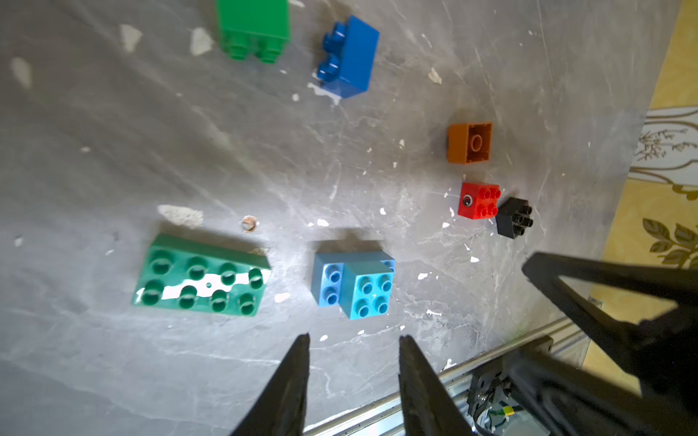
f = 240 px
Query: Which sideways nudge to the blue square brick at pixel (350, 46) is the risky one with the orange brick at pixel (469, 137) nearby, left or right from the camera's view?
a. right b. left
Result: a
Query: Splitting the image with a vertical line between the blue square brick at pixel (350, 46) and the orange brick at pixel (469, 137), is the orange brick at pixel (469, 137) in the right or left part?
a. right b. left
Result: a
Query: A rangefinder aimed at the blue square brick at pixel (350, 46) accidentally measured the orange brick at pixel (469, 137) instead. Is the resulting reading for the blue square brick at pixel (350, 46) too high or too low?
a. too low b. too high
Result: b
